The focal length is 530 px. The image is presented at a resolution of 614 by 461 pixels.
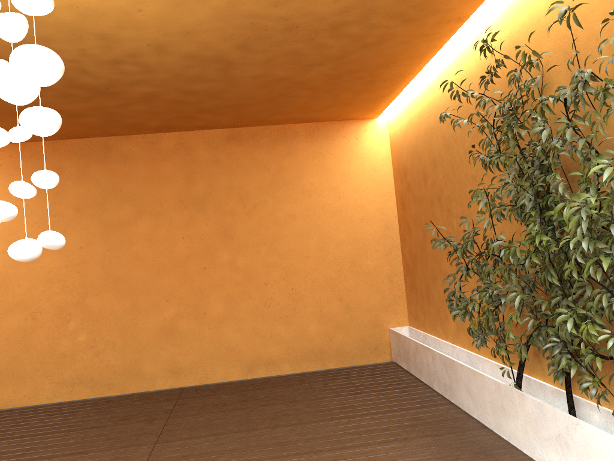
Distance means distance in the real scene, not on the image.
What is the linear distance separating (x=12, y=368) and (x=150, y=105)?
11.1 feet

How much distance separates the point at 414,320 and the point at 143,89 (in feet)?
12.9

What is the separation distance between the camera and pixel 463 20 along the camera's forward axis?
3922mm

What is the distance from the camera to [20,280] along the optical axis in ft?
19.9

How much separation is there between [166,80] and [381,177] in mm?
3008

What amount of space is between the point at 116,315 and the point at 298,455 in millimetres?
3311

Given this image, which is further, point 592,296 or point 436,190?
point 436,190

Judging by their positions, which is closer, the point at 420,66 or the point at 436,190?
the point at 420,66

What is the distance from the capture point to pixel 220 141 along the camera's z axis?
641 centimetres

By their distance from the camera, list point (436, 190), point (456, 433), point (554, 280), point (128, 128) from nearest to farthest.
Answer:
point (554, 280)
point (456, 433)
point (436, 190)
point (128, 128)

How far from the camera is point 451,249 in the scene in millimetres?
4963

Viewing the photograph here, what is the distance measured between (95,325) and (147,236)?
1.17m

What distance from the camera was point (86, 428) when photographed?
4854 millimetres

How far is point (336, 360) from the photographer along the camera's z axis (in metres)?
6.42

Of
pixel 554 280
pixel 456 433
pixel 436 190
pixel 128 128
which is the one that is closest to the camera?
pixel 554 280

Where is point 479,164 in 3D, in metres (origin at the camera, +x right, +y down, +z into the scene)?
(1.37, -0.53, 4.21)

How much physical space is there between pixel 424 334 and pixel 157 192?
11.4 ft

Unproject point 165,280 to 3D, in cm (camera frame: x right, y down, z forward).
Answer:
(-166, 58, 625)

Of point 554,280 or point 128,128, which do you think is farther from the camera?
point 128,128

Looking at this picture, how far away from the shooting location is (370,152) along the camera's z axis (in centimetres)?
660

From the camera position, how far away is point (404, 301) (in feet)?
21.5

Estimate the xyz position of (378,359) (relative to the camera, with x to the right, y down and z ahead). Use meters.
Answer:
(0.87, 1.57, 6.48)

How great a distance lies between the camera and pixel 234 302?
249 inches
